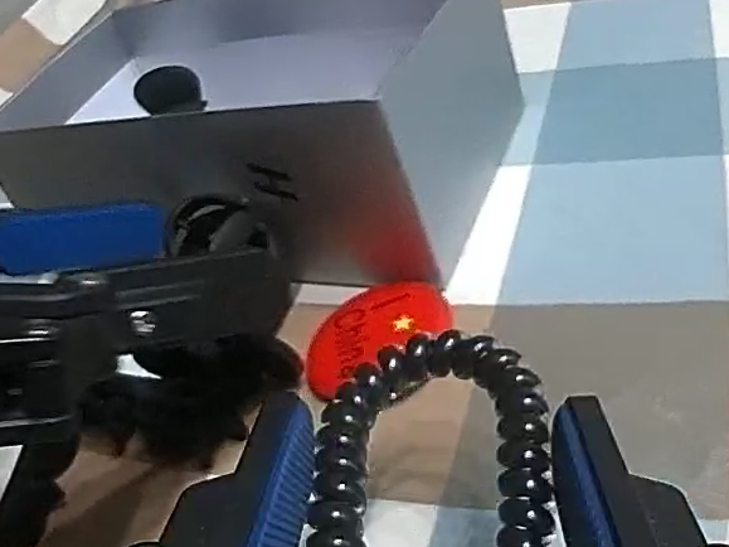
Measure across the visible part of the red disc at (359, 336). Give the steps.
Real size ≈ 4.1 cm
Edge pixels: (306, 368), (437, 291)
Size in the image = √((437 − 306)² + (368 − 291)²) = 152 px
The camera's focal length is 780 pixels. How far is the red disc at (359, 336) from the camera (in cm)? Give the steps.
Distance = focal length × real size / size in the image = 780 × 4.1 / 152 = 21.0 cm
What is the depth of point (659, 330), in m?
0.19
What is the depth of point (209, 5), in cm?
30.1
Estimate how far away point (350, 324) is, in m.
0.21
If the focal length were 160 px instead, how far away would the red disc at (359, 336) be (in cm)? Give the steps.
Distance = focal length × real size / size in the image = 160 × 4.1 / 152 = 4.3 cm
